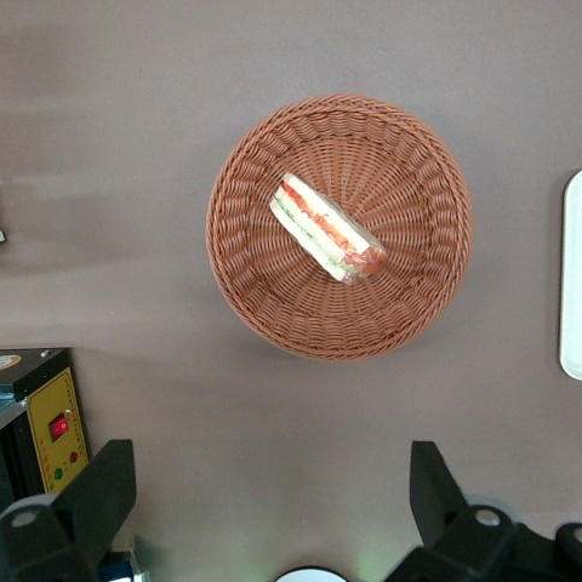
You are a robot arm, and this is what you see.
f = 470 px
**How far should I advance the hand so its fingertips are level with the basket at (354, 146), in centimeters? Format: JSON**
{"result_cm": 40.1}

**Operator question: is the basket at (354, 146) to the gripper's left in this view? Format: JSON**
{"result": false}

